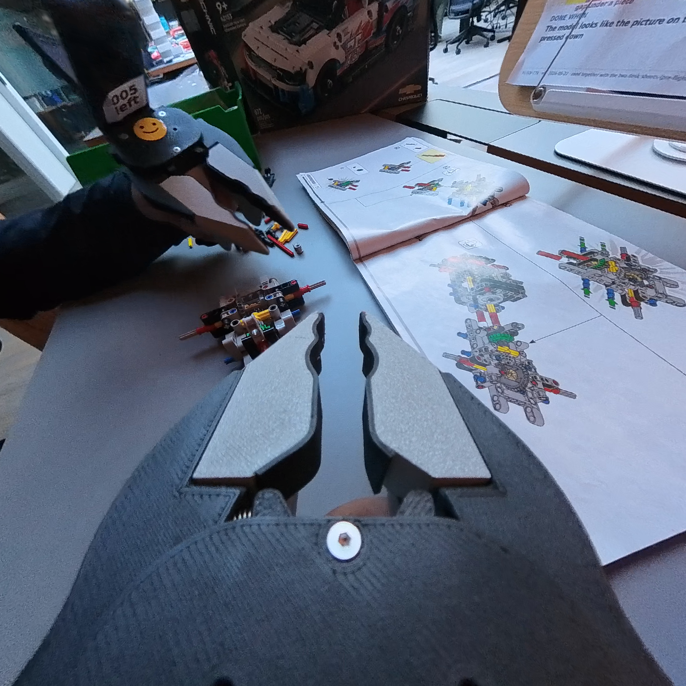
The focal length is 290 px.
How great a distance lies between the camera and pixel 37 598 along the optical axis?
0.517 ft

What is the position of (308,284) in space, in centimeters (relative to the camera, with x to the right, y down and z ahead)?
(-3.1, -5.4, 26.3)

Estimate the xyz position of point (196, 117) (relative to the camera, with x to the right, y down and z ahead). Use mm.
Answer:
(-223, -343, 437)

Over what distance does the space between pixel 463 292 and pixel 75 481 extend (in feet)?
1.028

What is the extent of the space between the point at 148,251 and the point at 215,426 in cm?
37.2

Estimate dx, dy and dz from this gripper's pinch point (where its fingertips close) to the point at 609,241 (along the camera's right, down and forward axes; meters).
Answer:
(0.212, -0.067, 0.076)

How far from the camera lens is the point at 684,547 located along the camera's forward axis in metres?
0.119

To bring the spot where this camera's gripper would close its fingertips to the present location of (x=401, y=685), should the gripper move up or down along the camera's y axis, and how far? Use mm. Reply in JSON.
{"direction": "down", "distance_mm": 57}

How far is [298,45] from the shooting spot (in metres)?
0.550

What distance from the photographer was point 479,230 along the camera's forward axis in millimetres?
273

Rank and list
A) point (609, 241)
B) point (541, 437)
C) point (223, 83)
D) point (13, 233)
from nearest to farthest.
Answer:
point (541, 437)
point (609, 241)
point (13, 233)
point (223, 83)

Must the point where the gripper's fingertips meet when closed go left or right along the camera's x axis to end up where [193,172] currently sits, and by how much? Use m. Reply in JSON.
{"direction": "left", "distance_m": 0.139}

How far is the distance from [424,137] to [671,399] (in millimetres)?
472

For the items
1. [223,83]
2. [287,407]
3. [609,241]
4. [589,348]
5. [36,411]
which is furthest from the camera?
[223,83]

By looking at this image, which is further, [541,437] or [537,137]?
[537,137]

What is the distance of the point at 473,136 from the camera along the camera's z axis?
1.397 feet

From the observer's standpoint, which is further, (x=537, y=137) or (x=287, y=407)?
(x=537, y=137)

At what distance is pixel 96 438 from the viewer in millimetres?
218

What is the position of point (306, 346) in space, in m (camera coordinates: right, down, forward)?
(-0.014, 0.001, 0.108)

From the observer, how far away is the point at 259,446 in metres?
0.070

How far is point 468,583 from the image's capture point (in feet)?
0.147

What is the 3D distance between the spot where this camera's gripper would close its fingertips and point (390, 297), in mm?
102

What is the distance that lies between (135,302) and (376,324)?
0.331 m

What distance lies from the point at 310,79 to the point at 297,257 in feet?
1.692

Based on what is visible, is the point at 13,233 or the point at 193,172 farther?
the point at 13,233

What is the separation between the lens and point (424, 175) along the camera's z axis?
361mm

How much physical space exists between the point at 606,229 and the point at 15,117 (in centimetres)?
551.7
